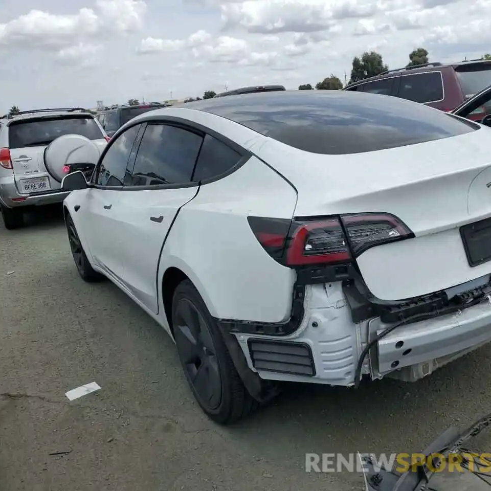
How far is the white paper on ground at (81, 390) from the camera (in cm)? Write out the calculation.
Endpoints: (66, 397), (98, 384)
Real size ≈ 21.6 cm
Apparent size = √((98 - 66)² + (397 - 384)²) = 35 px
Focal length ≈ 540 px
Depth = focal length · real size / apparent size = 540 · 21.6 / 35 = 333.3 cm
